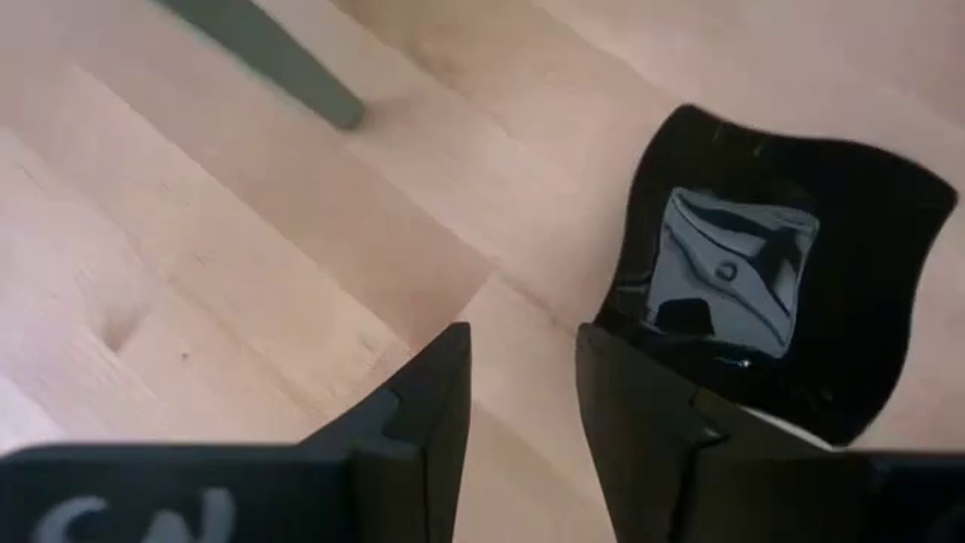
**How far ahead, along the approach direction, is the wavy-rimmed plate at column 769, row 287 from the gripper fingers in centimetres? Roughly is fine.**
6cm along the approach axis.

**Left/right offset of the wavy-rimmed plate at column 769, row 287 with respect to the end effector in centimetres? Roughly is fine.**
It's 9cm to the right.

